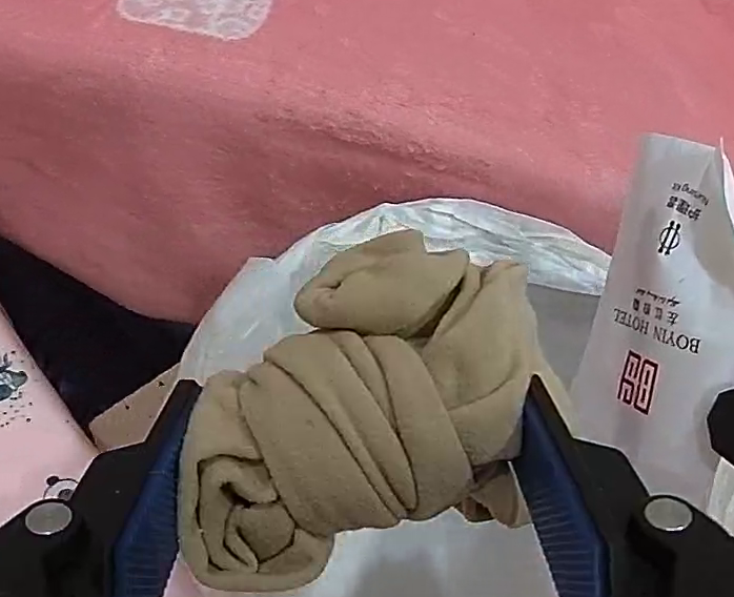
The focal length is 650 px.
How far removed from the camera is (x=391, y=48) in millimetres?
378

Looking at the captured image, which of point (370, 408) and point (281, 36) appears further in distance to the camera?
point (281, 36)

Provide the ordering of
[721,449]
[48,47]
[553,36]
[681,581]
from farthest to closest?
[553,36] → [48,47] → [721,449] → [681,581]

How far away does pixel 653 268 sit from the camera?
0.163 metres

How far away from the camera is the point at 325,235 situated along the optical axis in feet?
1.001

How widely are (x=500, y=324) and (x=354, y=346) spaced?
0.028 m

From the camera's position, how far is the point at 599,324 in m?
0.181

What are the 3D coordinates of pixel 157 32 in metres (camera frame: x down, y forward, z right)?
(-0.164, 0.364, -0.132)

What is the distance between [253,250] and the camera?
0.424 metres

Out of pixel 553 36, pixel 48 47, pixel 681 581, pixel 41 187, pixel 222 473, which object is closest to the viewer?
pixel 681 581

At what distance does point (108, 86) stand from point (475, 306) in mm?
332

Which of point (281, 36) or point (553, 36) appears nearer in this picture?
point (281, 36)

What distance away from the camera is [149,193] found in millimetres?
414

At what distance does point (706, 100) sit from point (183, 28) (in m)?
0.353

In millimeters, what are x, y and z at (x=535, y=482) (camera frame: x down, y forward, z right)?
(31, 102, 28)

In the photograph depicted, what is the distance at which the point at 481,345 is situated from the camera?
0.373ft

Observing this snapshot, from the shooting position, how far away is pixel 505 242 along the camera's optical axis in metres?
0.321

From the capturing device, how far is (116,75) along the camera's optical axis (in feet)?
1.181

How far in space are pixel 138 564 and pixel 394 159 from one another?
301 millimetres

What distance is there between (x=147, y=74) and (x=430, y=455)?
33.0 cm

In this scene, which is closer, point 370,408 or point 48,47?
point 370,408

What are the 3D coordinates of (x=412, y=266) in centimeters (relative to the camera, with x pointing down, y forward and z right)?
(-0.6, 12.2, 0.9)

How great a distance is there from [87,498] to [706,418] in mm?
141
